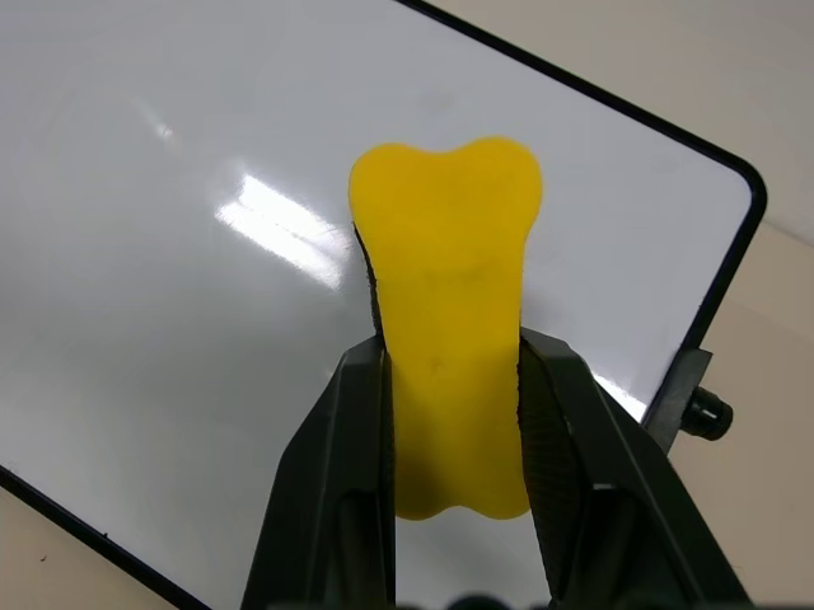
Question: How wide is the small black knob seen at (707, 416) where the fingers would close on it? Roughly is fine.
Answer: 13 mm

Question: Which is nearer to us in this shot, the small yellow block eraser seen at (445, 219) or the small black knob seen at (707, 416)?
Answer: the small yellow block eraser

